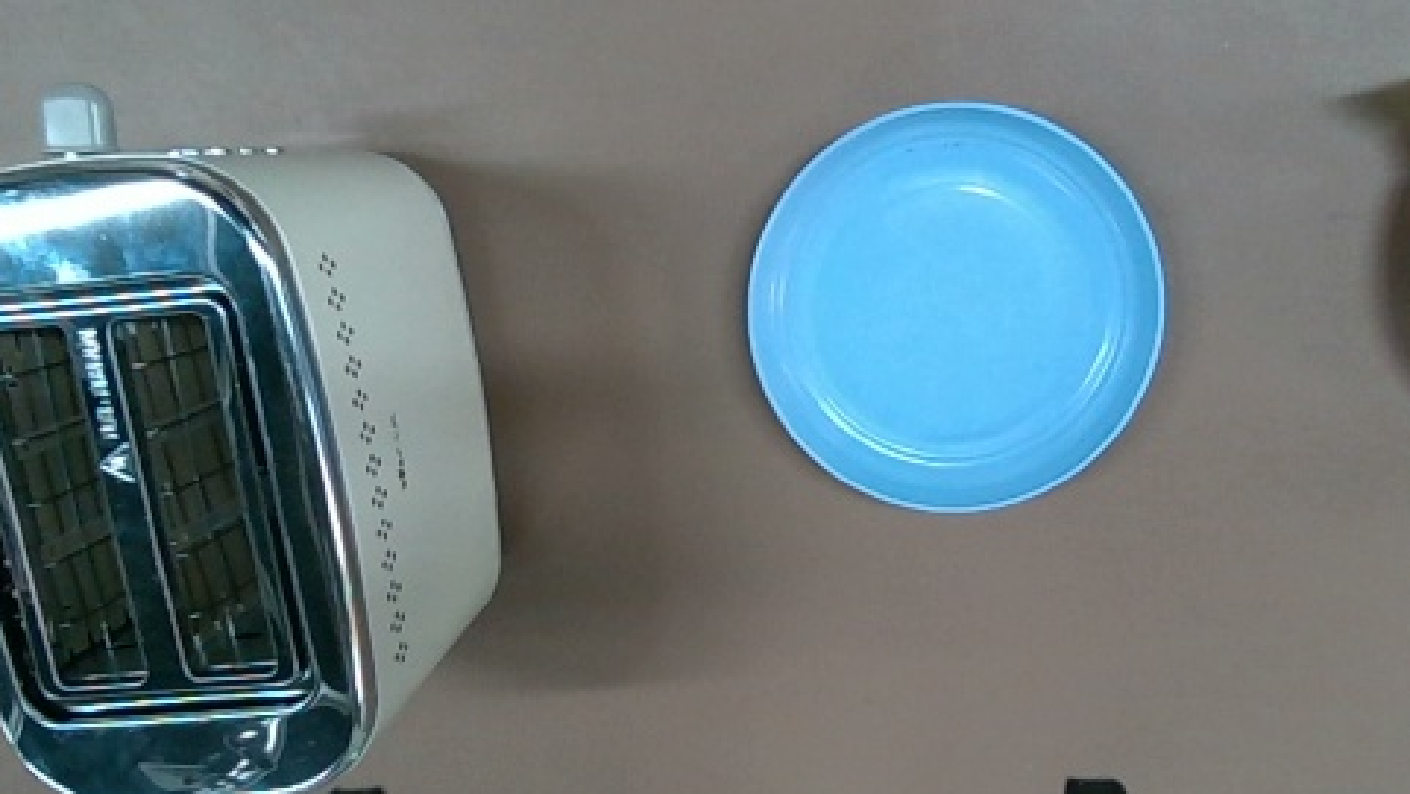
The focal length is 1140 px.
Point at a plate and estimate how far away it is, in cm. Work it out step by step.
Pixel: (957, 268)
Edge pixels: (748, 307), (1162, 307)
Size in pixels = 1162 - 748 = 414 px
Physical size ≈ 20.0 cm
Distance = focal length · physical size / size in pixels = 1140 · 20.0 / 414 = 55.1 cm
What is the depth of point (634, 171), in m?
0.562
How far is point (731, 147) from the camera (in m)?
0.557
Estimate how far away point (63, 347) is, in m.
0.413
